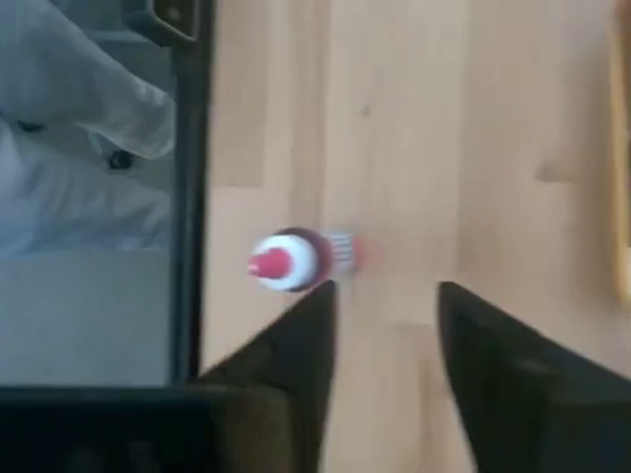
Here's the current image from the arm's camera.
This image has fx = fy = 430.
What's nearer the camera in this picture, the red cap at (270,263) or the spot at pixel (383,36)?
the red cap at (270,263)

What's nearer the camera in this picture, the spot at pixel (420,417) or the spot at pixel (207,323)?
the spot at pixel (420,417)

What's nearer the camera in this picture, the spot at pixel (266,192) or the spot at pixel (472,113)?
the spot at pixel (472,113)

